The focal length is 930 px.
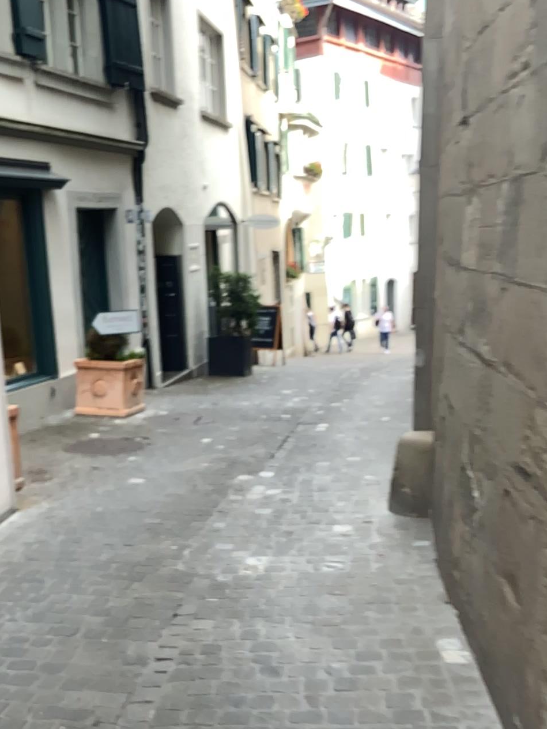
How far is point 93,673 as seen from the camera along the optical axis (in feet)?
11.0

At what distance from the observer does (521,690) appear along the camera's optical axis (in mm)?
2605

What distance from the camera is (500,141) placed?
2.98m

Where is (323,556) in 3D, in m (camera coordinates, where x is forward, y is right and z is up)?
(4.68, 0.25, -0.97)

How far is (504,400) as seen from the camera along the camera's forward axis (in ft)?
9.74

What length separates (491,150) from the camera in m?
3.09

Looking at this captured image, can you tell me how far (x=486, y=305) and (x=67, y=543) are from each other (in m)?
2.78

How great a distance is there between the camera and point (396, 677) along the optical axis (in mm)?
3234

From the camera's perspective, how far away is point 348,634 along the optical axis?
3.62m

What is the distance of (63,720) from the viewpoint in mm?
3016

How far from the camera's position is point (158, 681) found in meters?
3.27

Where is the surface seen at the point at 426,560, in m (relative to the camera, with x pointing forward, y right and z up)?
(4.56, 0.76, -0.97)

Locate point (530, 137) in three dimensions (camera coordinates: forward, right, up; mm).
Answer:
(2539, 689, 609)
